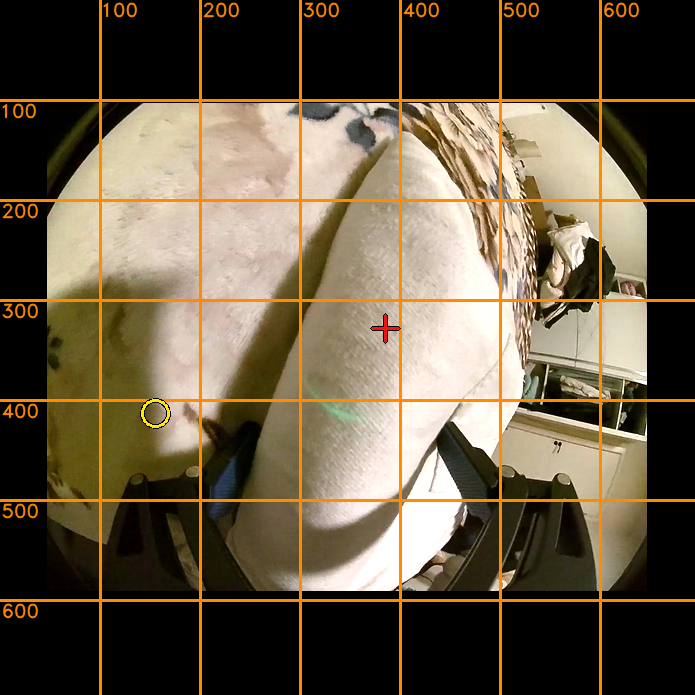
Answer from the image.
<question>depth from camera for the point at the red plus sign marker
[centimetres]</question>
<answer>7.3</answer>
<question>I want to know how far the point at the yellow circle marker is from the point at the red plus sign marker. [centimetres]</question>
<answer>9.5</answer>
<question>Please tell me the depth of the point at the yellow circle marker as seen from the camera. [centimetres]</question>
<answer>6.6</answer>
